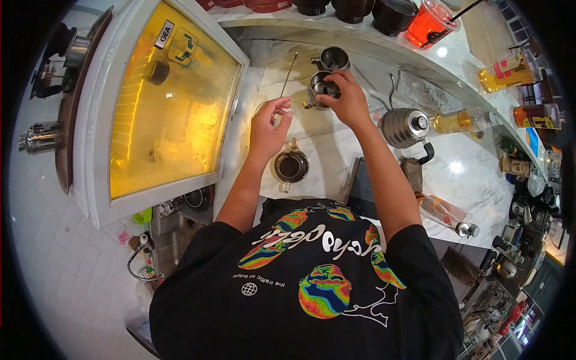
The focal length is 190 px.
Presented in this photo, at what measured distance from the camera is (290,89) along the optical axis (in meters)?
0.543

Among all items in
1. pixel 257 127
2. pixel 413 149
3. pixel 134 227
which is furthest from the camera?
pixel 134 227

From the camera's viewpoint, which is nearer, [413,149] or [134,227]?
[413,149]

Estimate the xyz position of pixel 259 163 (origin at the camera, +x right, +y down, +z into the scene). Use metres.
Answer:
(-0.068, -0.049, 0.378)

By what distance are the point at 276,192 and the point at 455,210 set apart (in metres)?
0.606

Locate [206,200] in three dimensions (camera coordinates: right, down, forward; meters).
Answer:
(-0.314, 0.050, 0.625)

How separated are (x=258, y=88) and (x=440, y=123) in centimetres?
65.0

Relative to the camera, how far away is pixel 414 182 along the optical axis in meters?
0.499

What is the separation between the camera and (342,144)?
56.1 centimetres

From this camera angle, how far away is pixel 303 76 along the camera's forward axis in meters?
0.527

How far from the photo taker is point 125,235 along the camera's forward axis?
2.018 feet

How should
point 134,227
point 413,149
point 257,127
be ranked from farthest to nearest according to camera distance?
point 134,227 > point 413,149 > point 257,127

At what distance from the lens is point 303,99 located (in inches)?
21.62

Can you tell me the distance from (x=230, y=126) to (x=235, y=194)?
0.293m

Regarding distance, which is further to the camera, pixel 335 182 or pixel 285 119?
pixel 335 182

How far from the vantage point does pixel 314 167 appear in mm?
580

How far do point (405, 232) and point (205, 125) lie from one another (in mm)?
530

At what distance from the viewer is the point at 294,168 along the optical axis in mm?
575

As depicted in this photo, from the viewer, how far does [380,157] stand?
33.3 cm

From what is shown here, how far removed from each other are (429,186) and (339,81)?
1.609 ft

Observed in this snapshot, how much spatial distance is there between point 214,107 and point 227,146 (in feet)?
0.539

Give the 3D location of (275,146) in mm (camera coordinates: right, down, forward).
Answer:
(-34, -83, 376)
